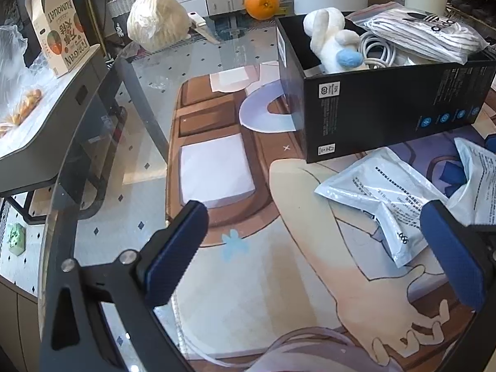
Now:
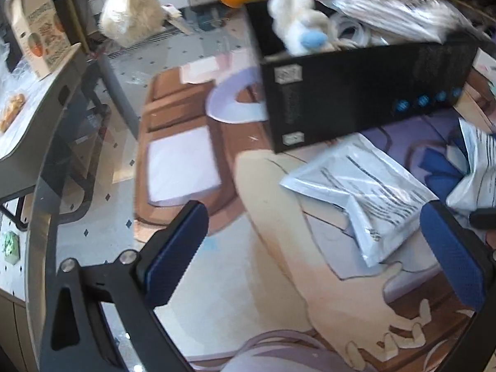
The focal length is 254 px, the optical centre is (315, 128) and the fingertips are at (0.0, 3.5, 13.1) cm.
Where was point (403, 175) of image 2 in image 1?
[426, 185]
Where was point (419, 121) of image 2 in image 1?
[440, 136]
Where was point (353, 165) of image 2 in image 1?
[381, 176]
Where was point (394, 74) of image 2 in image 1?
[419, 92]
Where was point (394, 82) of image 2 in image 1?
[419, 100]
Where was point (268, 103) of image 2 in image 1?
[306, 116]
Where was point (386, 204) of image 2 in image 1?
[411, 211]
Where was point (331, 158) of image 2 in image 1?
[361, 168]
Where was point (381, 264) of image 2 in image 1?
[406, 267]
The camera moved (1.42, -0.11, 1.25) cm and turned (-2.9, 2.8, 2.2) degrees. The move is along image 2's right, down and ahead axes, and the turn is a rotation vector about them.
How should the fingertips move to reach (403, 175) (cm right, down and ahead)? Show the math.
In image 1: (426, 185)
Lens distortion: too large to triangulate
Estimated depth ≈ 16.1 cm
Right of the camera ≈ 5.9 cm
Down from the camera ≈ 3.1 cm
From the fingertips = (right, down, depth) − fingertips = (5.9, 3.1, 16.1) − (0.0, 3.5, 13.1) = (5.9, -0.4, 3.0) cm
Between the fingers? no
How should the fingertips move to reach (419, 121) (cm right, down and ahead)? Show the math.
In image 1: (440, 136)
Lens distortion: too large to triangulate
Estimated depth ≈ 20.3 cm
Right of the camera ≈ 8.8 cm
Down from the camera ≈ -0.6 cm
From the fingertips = (right, down, depth) − fingertips = (8.8, -0.6, 20.3) − (0.0, 3.5, 13.1) = (8.8, -4.1, 7.2) cm
Between the fingers? no
